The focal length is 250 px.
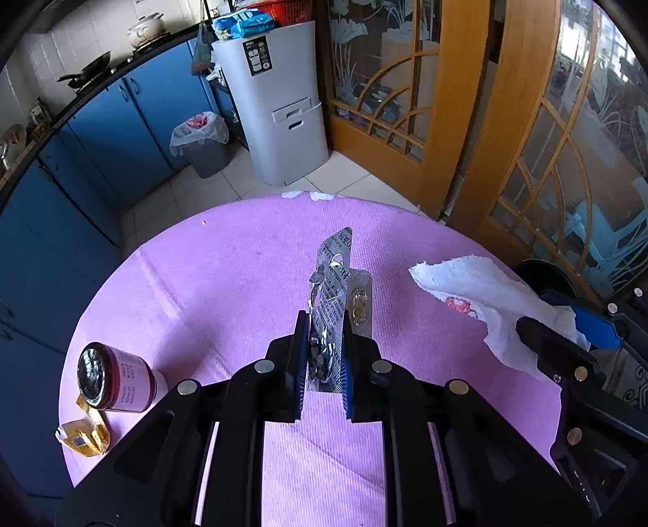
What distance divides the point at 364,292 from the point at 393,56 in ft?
2.658

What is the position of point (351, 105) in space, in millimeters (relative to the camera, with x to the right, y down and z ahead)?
(117, -640, 886)

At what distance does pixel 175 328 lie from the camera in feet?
0.556

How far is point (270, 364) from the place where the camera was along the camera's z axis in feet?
0.251

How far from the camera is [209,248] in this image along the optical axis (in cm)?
20.4

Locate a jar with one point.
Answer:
(118, 377)

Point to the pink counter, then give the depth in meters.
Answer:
(227, 259), 0.197 meters

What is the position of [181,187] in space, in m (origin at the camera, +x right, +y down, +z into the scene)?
(-0.806, -0.418, 1.212)

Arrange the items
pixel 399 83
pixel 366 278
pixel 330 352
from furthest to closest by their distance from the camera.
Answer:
pixel 399 83
pixel 366 278
pixel 330 352

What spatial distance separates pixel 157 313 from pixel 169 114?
1.342 metres

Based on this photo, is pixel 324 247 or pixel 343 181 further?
pixel 343 181

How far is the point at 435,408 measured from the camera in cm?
6.2

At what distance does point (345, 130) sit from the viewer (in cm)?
101.0

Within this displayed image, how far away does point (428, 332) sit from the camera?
0.152 meters

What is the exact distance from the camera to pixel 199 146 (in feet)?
3.439

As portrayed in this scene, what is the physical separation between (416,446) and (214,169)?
141.3cm

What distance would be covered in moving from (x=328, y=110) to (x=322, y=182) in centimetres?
35.2

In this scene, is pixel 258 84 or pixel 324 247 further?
pixel 258 84

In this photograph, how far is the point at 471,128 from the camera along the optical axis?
54.4 centimetres
